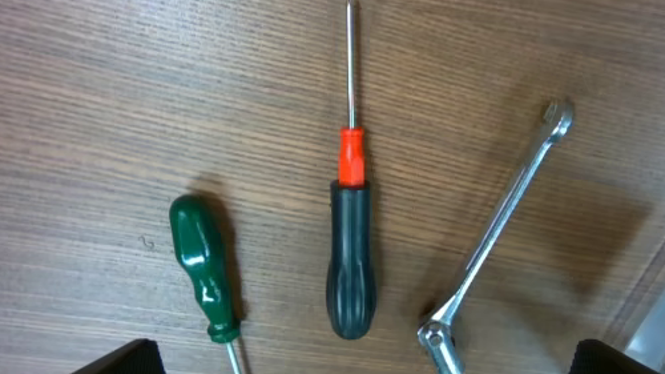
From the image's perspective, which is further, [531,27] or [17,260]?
[17,260]

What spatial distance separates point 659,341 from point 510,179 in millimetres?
107

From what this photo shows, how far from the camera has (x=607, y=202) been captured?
0.19 m

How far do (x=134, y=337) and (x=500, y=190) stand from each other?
0.642 feet

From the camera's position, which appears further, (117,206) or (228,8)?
(117,206)

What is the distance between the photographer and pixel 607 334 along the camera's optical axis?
8.31 inches

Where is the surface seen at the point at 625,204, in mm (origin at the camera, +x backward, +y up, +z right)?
(-190, -8, 138)

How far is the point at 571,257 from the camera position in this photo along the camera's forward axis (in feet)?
0.65

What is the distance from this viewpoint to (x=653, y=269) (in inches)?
7.83

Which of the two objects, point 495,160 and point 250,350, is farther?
point 250,350

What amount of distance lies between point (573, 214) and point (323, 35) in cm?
13.9

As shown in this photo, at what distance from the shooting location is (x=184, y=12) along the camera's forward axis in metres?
0.18

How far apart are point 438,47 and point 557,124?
5.9cm

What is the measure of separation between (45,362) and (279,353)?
12.2 centimetres

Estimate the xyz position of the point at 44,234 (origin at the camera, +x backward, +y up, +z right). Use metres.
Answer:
(-0.211, -0.023, -0.133)

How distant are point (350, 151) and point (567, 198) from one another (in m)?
0.10

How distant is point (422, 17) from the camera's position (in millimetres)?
173

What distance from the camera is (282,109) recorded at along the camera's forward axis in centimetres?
18.7

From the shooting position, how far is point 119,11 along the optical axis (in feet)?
0.59

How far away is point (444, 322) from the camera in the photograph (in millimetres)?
201

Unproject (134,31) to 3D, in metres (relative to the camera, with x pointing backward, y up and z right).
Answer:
(-0.181, 0.062, -0.078)
